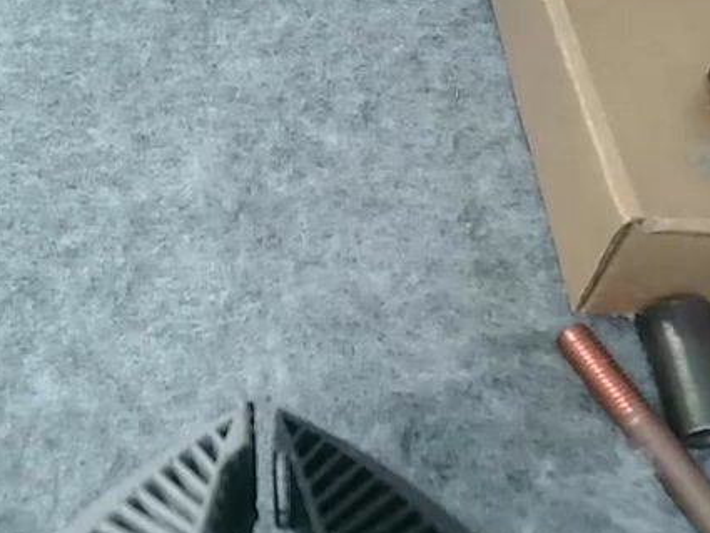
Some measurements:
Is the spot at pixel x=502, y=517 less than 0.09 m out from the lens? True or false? false
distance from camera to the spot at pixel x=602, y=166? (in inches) 7 in
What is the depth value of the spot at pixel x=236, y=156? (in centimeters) 22 cm
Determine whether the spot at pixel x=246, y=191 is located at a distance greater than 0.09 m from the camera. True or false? true
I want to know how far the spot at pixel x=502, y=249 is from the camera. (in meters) 0.21 m
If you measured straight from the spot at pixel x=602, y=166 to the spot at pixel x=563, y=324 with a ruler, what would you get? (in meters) 0.04 m
